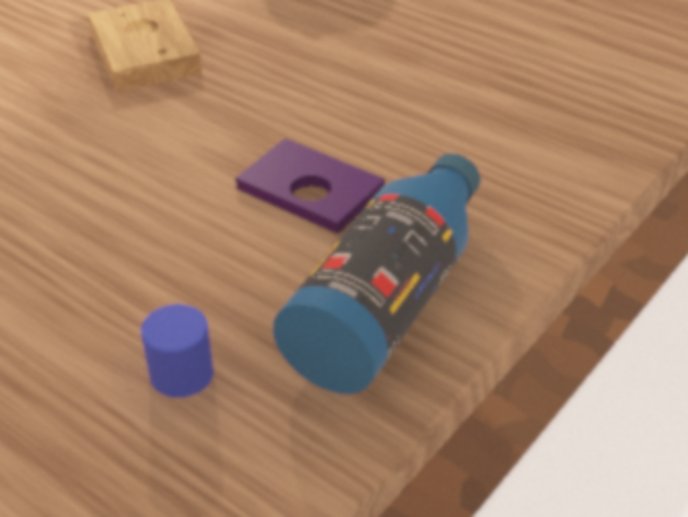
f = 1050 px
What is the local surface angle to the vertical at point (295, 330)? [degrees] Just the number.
0

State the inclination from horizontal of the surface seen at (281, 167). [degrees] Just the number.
0

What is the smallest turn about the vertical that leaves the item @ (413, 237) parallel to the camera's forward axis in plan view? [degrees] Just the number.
29

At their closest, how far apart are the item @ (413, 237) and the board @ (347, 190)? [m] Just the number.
0.027

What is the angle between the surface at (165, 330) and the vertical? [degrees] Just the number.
90

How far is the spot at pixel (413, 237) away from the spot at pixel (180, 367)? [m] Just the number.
0.137

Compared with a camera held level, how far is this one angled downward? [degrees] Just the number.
42

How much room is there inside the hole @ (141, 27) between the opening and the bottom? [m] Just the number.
0.005

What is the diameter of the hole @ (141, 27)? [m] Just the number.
0.026

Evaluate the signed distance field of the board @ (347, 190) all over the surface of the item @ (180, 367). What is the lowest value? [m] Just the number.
0.123

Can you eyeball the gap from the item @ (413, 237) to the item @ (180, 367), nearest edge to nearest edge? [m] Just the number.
0.032

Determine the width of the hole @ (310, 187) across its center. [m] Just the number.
0.026

